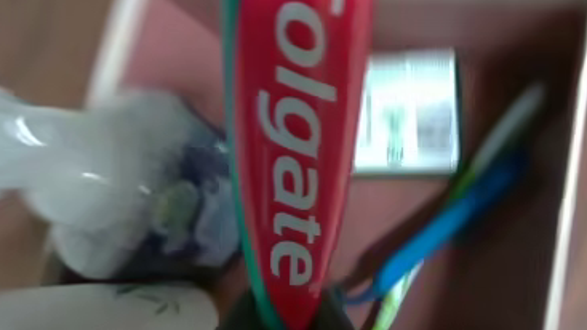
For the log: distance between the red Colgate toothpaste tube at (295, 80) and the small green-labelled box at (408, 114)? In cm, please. They're about 17.8 centimetres apart.
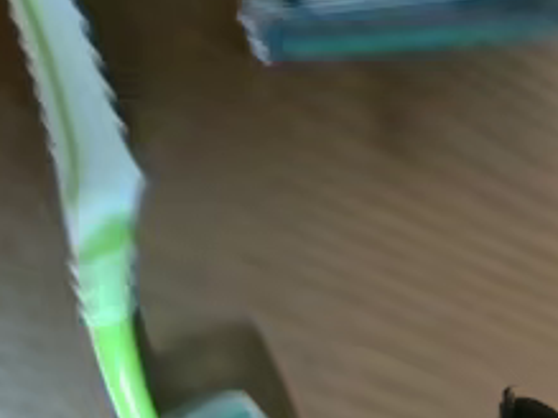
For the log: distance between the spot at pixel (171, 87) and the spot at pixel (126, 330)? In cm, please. They're about 3.5 centimetres apart.
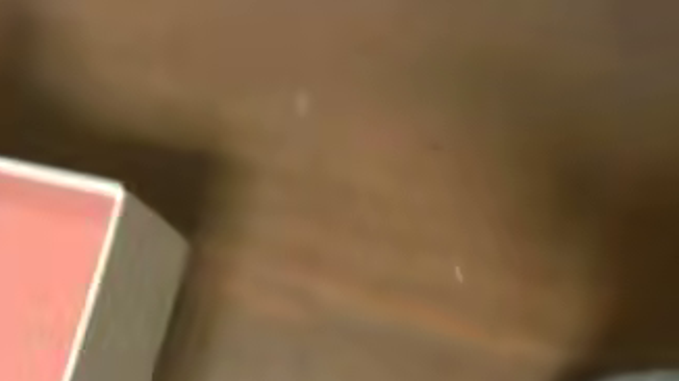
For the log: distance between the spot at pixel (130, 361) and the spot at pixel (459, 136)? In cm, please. They're about 19.9 centimetres apart.
